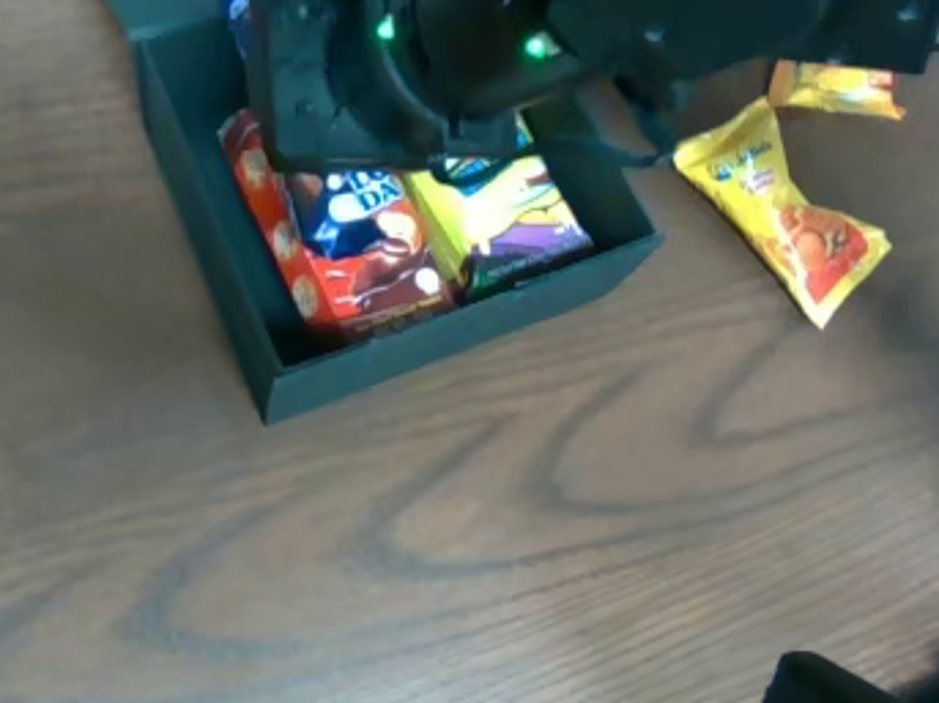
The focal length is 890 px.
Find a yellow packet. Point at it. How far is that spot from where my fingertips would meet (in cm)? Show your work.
Where the fingertips would meet: pixel (334, 695), depth ≈ 9.5 cm
Yellow packet: pixel (819, 247), depth ≈ 49.5 cm
Ahead = object depth - fingertip depth = 49.5 - 9.5 = 40.0 cm
Right of the fingertips ≈ 26.8 cm
Down from the fingertips ≈ -10.8 cm
Distance = √(ahead² + right² + down²) = √(40.0² + 26.8² + (-10.8)²) = 49.3 cm
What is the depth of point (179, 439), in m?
0.44
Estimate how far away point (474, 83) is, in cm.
24.0
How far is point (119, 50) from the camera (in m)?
0.50
